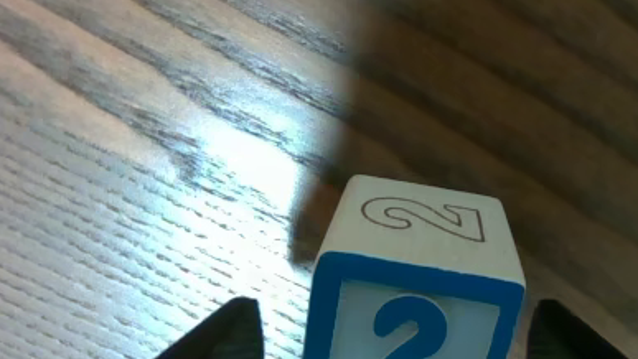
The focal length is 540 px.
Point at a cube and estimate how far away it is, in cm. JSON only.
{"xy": [416, 295], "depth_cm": 7.7}
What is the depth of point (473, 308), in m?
0.076
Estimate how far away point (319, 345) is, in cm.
8.0
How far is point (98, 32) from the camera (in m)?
0.100
